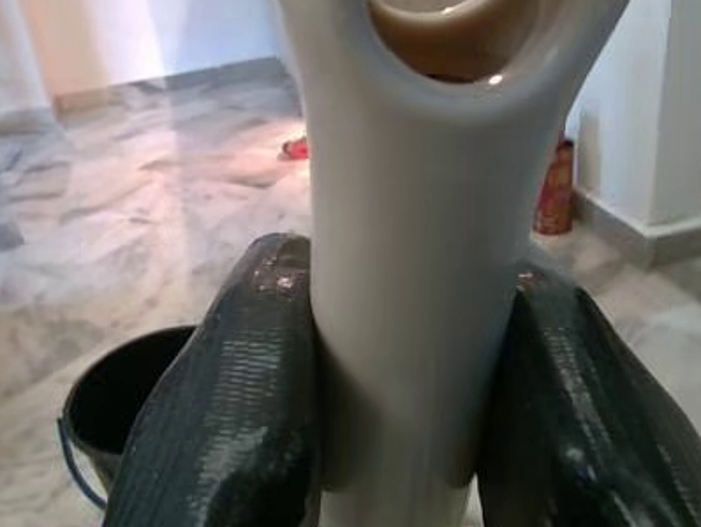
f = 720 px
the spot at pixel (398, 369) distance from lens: 7.0cm
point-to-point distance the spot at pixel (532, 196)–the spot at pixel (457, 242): 1.0cm
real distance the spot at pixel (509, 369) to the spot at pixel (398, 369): 1.3cm
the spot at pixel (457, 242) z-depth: 6.2cm
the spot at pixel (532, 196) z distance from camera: 6.6cm
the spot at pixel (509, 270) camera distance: 6.8cm
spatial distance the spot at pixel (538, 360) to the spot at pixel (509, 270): 0.9cm
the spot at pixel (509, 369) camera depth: 7.4cm
